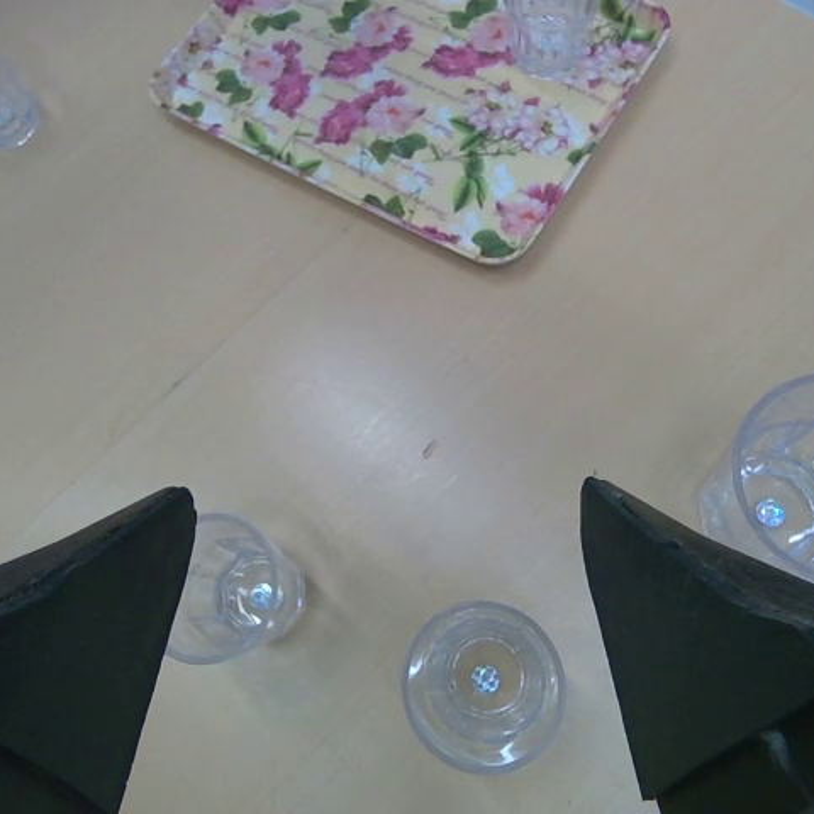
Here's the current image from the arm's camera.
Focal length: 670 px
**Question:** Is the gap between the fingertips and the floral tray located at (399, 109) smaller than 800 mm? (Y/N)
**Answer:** Y

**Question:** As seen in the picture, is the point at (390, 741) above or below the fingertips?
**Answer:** below

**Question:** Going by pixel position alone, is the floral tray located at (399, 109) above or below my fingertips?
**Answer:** above

